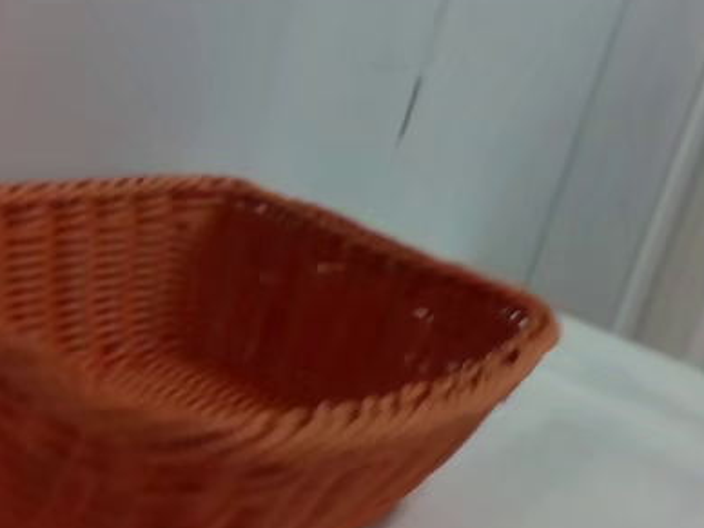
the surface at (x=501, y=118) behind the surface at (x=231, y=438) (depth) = 648 millimetres
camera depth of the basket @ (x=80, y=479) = 276 millimetres
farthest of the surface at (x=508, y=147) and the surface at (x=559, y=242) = the surface at (x=559, y=242)
